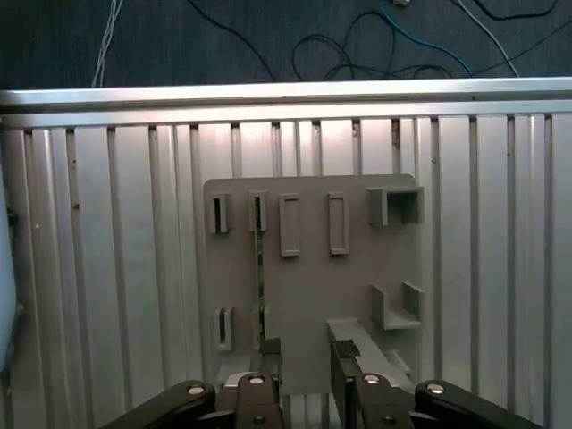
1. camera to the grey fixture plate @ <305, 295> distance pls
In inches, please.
It's 13.7 inches away.
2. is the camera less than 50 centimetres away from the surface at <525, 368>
yes
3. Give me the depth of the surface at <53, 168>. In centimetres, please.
I'd say 34.3 centimetres.
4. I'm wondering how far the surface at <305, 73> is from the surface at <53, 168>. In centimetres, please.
Approximately 96.4 centimetres.
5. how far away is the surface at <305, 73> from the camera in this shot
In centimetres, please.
115.6 centimetres from the camera.
